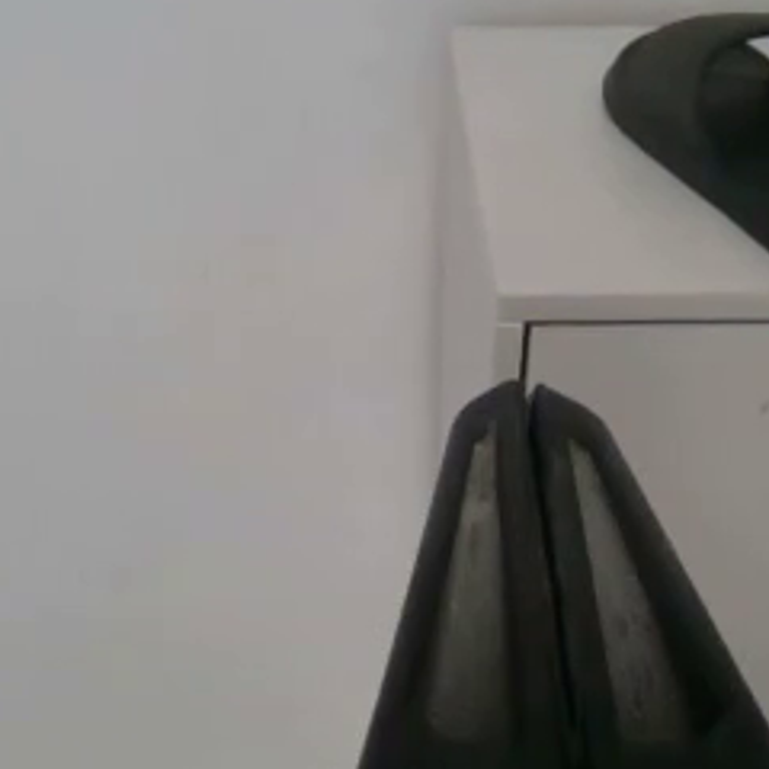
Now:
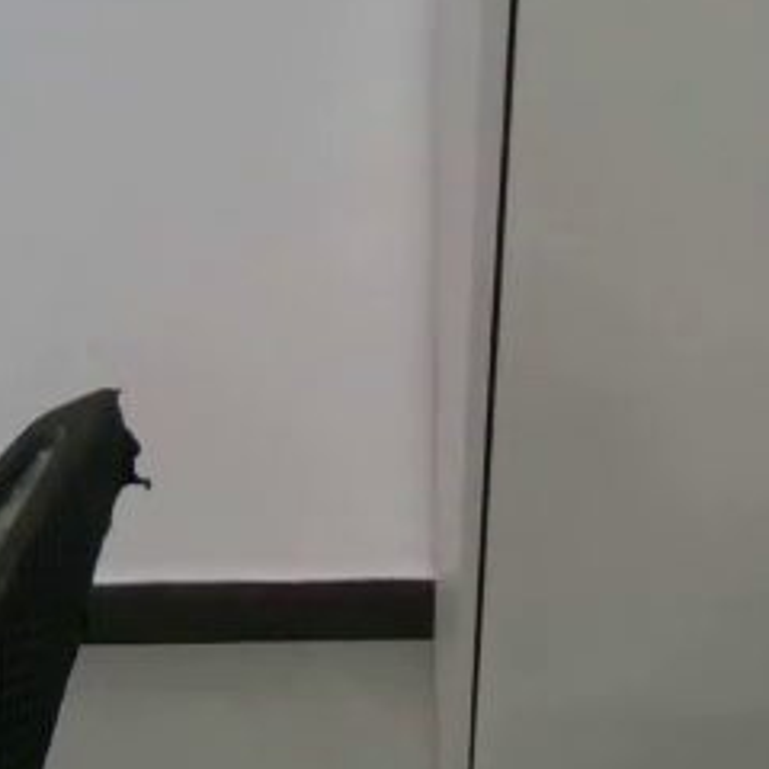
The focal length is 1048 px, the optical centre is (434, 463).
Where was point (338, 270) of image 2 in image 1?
[342, 562]
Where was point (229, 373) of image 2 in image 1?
[240, 639]
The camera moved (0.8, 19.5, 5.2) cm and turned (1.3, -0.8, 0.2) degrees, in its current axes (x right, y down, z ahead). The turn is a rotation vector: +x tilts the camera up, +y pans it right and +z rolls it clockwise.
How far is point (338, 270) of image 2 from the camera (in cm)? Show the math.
Same point in image 1: (342, 562)
Lens distortion: small
With the camera's turn undone = (342, 562) rotated by (-1.3, 0.8, -0.2) degrees = (357, 586)
Disparity in y = 586 - 270 = 316 px
Pixels from centre = 586 - 463 = 123 px
Depth = (focal length × move down - pixels from centre × move ahead) / disparity = (1048 × 19.5 - 123 × 5.2) / 316 = (20436 - 639.6) / 316 = 19796.4 / 316 = 62.6 cm
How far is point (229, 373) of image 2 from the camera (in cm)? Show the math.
Same point in image 1: (240, 639)
Lens distortion: small
With the camera's turn undone = (240, 639) rotated by (-1.3, 0.8, -0.2) degrees = (255, 664)
Disparity in y = 664 - 373 = 291 px
Pixels from centre = 664 - 463 = 201 px
Depth = (focal length × move down - pixels from centre × move ahead) / disparity = (1048 × 19.5 - 201 × 5.2) / 291 = (20436 - 1045.2) / 291 = 19390.8 / 291 = 66.6 cm
